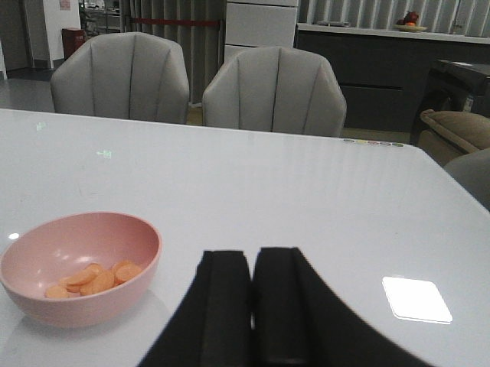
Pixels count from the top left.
Question: How far do the arm's fingertips sit from the pink bowl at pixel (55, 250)?
Answer: about 319 millimeters

